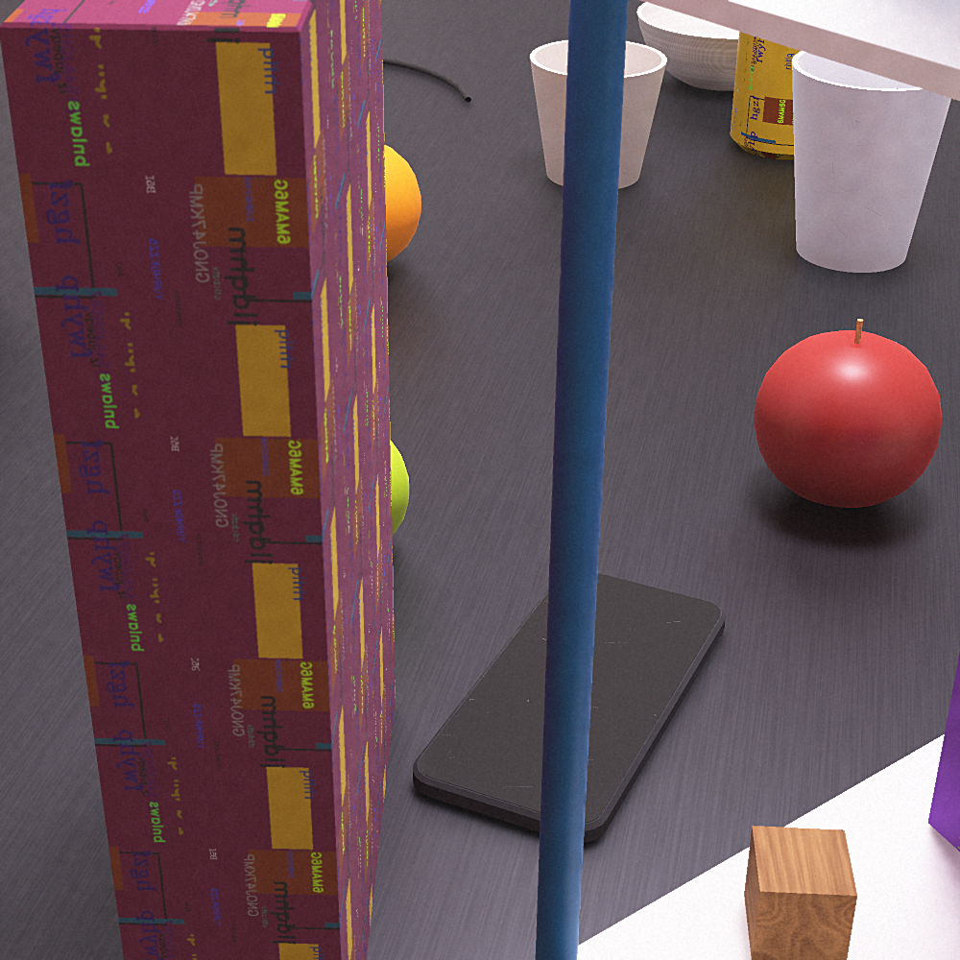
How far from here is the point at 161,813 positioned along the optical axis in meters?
0.40

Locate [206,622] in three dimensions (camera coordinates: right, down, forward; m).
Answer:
(-0.060, 0.031, 0.371)

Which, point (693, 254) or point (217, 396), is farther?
point (693, 254)

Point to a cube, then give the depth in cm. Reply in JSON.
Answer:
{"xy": [799, 894], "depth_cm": 48.3}

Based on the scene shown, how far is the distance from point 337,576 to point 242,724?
0.04 metres

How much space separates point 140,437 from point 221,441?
17 millimetres

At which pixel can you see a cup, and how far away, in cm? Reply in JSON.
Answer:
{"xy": [859, 163], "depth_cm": 91.6}

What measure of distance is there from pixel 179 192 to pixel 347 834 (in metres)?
0.18

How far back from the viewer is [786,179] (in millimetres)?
1086

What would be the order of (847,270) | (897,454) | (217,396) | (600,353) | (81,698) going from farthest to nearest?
(847,270)
(897,454)
(81,698)
(600,353)
(217,396)

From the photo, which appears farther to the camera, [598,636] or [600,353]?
[598,636]

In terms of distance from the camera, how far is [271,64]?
30.8 cm

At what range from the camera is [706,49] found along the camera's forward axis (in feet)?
3.94

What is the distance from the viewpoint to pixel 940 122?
918 mm

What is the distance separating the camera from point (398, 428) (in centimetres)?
79.0

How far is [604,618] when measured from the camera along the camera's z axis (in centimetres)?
64.3

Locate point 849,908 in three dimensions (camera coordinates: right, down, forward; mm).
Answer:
(106, 123, 485)

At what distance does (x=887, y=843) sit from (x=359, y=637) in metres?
0.20

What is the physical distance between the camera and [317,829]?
1.313 ft
